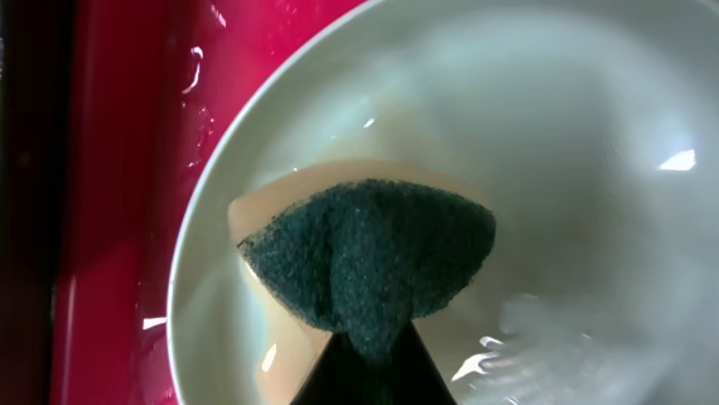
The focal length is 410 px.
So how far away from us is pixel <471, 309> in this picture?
I'd estimate 119 mm.
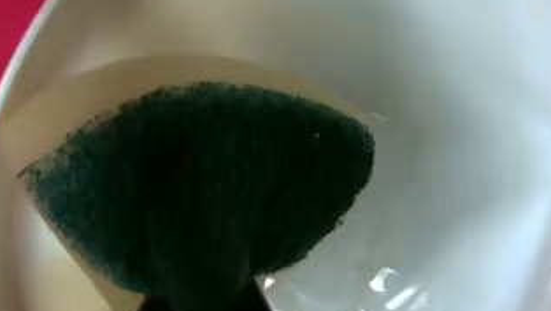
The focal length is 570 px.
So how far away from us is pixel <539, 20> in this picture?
I'd estimate 163 mm.
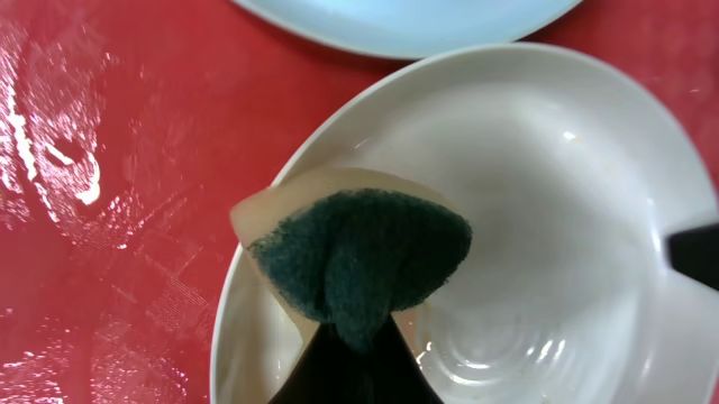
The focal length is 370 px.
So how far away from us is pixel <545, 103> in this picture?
I'd estimate 127 mm.
